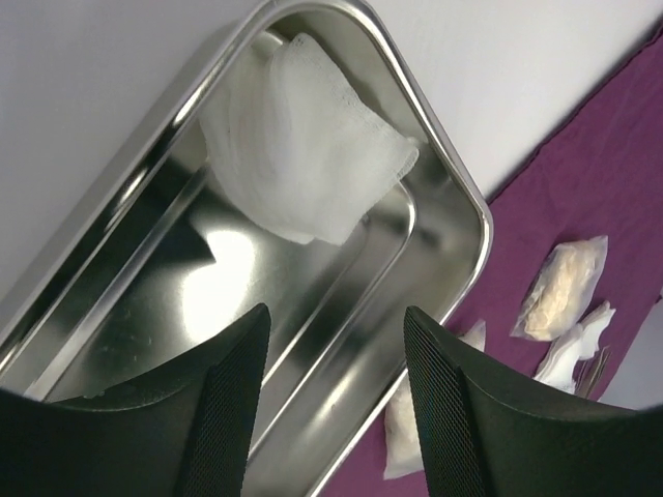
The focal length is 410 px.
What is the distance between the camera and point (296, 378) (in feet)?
0.731

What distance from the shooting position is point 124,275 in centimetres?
14.4

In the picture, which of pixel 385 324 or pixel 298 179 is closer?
pixel 298 179

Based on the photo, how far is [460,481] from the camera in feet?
0.261

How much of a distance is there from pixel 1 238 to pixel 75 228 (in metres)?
0.020

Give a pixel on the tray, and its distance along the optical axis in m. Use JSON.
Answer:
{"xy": [457, 176], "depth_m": 0.174}

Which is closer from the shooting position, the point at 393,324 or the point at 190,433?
the point at 190,433

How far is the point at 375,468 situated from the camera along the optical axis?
0.316 meters

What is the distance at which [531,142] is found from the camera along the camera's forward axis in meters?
0.262

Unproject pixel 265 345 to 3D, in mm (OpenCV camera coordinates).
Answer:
(-25, 32, 140)

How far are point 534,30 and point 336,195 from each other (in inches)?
6.30

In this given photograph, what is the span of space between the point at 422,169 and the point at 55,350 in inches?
6.34

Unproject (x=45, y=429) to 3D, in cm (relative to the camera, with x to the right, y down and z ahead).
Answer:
(-3.0, 1.8, 4.0)

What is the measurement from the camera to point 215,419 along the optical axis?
3.33 inches

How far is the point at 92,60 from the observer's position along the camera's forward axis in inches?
4.50

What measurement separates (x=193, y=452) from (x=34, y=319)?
84mm

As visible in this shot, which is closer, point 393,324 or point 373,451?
point 393,324

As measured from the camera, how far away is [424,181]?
0.192m
